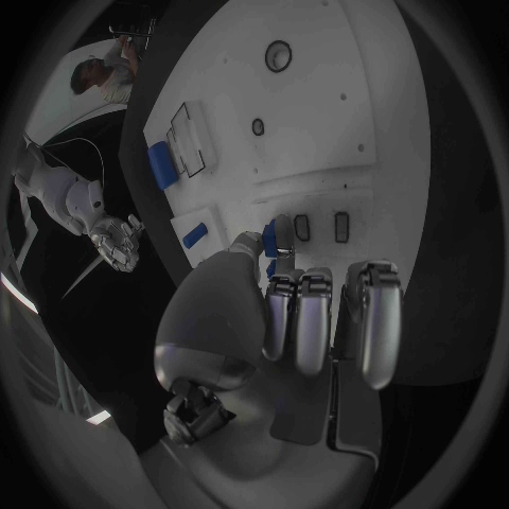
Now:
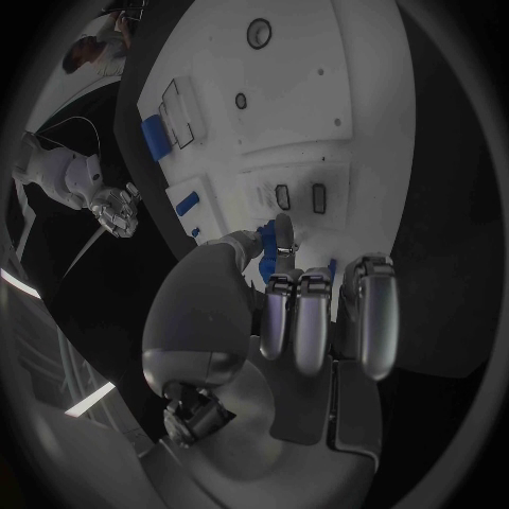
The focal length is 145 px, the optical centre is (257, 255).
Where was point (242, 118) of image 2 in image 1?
[258, 145]
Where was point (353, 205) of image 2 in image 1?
[375, 231]
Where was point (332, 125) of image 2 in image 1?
[355, 151]
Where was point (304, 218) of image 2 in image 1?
[325, 249]
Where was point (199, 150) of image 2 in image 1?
[209, 179]
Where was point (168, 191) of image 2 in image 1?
[173, 222]
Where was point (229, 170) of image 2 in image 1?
[242, 200]
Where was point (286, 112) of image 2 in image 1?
[308, 139]
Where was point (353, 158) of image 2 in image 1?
[375, 183]
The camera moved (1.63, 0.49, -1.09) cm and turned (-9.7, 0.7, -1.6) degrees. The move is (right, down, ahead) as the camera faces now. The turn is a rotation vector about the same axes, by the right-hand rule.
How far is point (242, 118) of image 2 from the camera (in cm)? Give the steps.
In image 1: (258, 145)
Lens distortion: too large to triangulate
Estimated depth ≈ 11.0 cm
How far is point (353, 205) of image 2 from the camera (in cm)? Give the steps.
In image 1: (375, 231)
Lens distortion: too large to triangulate
Estimated depth ≈ 10.7 cm
